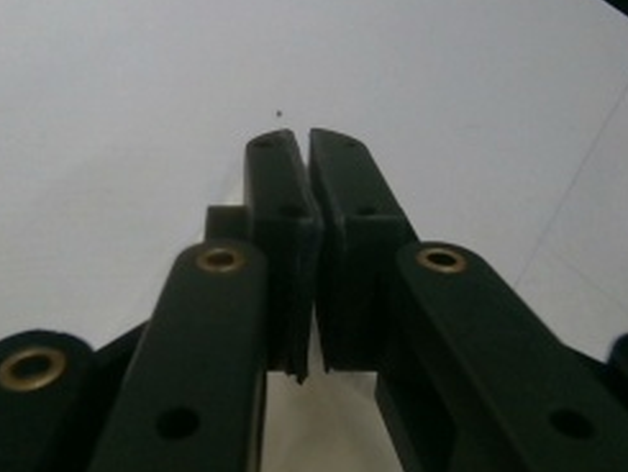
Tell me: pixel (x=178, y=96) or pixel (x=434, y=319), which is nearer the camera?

Pixel (x=434, y=319), by the look of it.

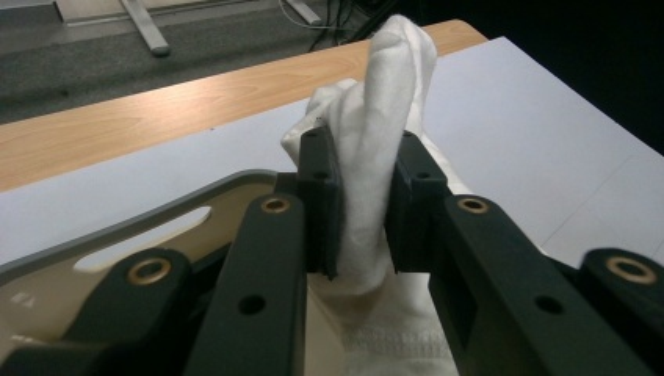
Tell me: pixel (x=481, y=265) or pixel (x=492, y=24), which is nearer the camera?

Pixel (x=481, y=265), by the look of it.

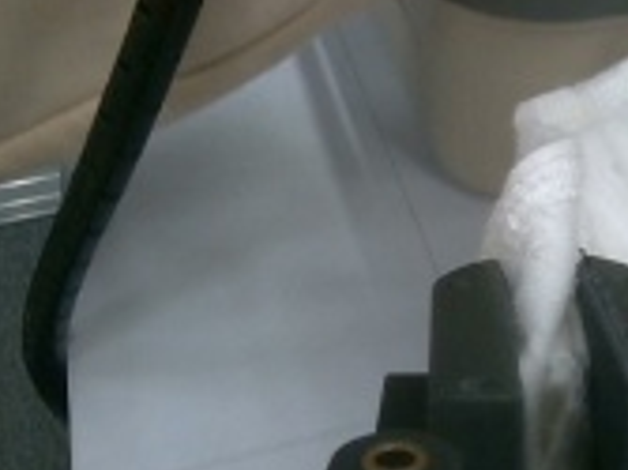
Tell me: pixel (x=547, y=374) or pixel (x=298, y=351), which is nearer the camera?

Pixel (x=547, y=374), by the look of it.

